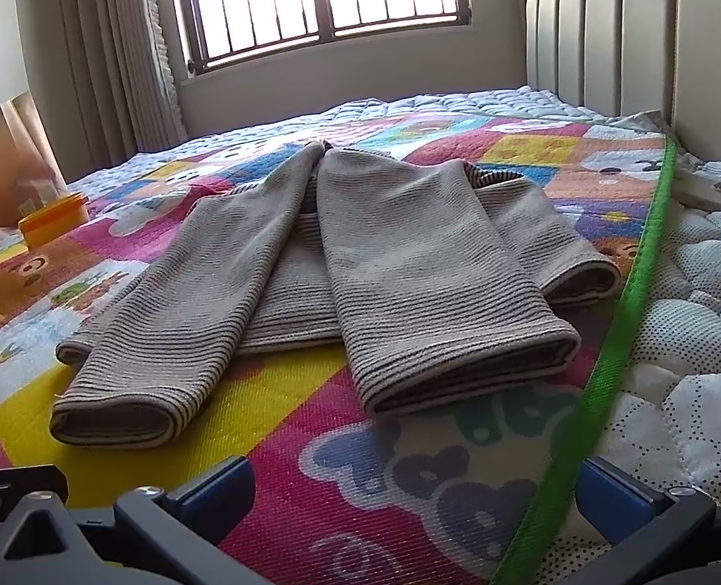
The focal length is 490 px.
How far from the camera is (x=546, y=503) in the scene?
147 mm

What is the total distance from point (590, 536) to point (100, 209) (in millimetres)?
933

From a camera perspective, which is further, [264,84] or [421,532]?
[264,84]

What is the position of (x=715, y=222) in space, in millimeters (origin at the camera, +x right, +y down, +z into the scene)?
(287, -66, 326)

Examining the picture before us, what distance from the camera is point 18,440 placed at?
22.2 centimetres

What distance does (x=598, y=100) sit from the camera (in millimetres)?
812

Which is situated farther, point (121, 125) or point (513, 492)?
point (121, 125)

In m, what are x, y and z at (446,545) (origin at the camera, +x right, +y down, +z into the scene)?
(0.026, 0.079, 0.139)

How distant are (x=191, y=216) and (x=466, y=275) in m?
0.256

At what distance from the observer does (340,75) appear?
7.224 feet

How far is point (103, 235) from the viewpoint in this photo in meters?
0.547

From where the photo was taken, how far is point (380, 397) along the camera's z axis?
0.182m

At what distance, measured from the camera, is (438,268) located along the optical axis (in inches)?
10.90

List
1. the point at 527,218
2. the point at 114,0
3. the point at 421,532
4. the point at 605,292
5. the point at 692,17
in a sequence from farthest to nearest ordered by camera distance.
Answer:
1. the point at 114,0
2. the point at 692,17
3. the point at 527,218
4. the point at 605,292
5. the point at 421,532

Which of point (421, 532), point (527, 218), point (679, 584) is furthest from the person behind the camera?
point (527, 218)

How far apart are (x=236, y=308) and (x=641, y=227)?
0.268 meters

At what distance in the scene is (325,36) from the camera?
219.3 centimetres

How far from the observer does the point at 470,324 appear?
8.52 inches

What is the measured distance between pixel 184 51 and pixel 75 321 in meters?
2.335

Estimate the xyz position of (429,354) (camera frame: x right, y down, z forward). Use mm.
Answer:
(26, 24, 186)

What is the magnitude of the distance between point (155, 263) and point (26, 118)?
3.751 ft

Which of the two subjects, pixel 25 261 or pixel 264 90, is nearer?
pixel 25 261

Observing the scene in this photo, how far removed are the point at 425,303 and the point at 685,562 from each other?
18.5cm
